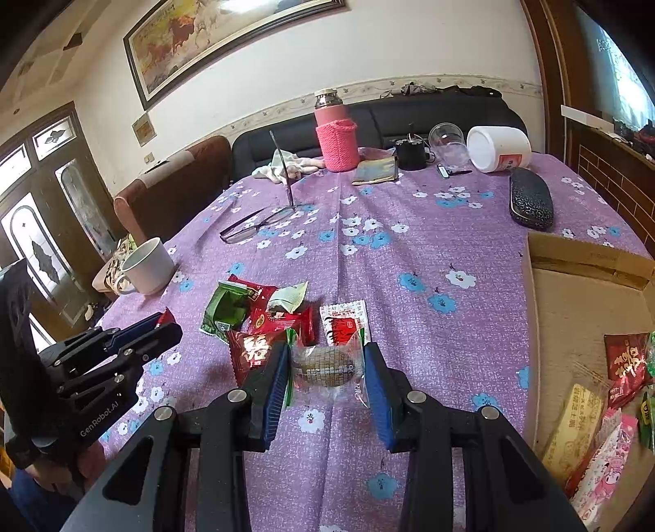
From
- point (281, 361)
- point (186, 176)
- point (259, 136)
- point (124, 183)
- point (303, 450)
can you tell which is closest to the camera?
point (281, 361)

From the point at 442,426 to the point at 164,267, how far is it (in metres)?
0.402

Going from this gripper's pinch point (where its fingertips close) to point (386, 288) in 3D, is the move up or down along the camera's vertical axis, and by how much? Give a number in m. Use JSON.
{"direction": "up", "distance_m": 0.031}

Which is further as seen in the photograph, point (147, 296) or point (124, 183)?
point (124, 183)

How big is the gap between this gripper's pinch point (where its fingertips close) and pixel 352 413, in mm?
56

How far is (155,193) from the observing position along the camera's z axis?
3.624ft

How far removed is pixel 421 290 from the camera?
0.205 meters

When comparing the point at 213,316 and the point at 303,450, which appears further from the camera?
the point at 213,316

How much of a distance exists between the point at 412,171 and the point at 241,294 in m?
0.371

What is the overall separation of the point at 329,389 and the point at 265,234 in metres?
0.298

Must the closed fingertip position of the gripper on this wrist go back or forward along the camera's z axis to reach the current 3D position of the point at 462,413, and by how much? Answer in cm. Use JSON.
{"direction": "back", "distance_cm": 5.9}

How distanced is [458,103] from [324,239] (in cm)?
135.0

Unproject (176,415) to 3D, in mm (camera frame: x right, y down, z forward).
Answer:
(-49, 45, 65)

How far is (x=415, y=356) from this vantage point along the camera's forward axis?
166mm

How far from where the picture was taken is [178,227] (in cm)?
129.9

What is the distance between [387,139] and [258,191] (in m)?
0.987

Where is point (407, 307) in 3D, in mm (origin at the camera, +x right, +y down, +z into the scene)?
(69, 20, 198)

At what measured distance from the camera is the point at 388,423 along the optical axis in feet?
0.234

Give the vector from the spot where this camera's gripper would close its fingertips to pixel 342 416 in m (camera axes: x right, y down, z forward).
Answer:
(0.011, 0.052, 0.020)

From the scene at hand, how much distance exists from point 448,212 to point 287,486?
12.91 inches

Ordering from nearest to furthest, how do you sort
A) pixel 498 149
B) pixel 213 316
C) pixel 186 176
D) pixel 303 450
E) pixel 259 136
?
pixel 303 450, pixel 213 316, pixel 498 149, pixel 186 176, pixel 259 136

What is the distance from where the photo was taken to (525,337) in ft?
0.471

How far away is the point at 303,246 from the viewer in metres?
0.306

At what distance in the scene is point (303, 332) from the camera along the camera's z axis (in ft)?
0.638

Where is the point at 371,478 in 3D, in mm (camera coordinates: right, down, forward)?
(28, 115, 113)

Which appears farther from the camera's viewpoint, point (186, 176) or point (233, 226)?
point (186, 176)

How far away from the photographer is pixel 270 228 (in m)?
0.377
